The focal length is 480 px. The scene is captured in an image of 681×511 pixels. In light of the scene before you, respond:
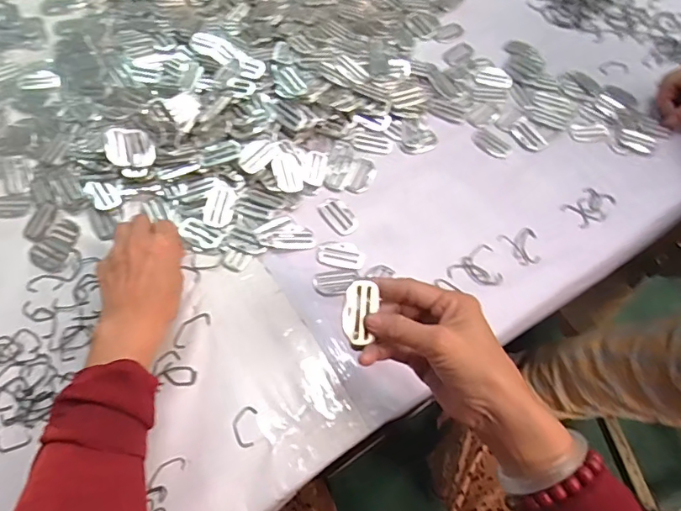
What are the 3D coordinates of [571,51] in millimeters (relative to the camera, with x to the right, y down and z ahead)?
(320, -282, 661)

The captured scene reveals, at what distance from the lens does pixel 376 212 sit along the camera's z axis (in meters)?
0.532

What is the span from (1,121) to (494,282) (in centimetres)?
60.5

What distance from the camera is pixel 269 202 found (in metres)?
0.525

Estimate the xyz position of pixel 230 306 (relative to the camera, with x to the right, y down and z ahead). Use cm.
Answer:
(-11.0, 5.1, 47.7)

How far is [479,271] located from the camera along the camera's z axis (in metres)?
0.498

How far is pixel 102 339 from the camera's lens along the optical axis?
37.3 cm

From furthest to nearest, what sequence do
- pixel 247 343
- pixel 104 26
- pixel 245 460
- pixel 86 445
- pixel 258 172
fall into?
pixel 104 26 → pixel 258 172 → pixel 247 343 → pixel 245 460 → pixel 86 445

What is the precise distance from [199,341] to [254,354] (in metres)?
0.055

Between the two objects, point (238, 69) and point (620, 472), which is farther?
point (620, 472)

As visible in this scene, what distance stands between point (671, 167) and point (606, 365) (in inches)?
12.12

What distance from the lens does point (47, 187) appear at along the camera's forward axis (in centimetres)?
52.9

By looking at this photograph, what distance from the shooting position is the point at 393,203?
21.18 inches

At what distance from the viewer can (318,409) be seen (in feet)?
1.422

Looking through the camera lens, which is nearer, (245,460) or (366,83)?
(245,460)

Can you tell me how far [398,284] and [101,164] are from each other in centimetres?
37.9

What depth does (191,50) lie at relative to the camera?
61.4 cm

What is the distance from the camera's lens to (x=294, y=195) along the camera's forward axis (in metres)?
0.533

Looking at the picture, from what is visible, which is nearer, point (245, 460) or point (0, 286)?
point (245, 460)

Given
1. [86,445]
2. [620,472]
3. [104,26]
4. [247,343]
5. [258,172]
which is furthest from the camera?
[620,472]

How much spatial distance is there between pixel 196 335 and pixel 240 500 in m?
0.152

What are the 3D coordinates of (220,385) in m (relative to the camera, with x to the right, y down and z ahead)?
(-0.109, 0.119, 0.436)

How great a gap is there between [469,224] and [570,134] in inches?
7.71
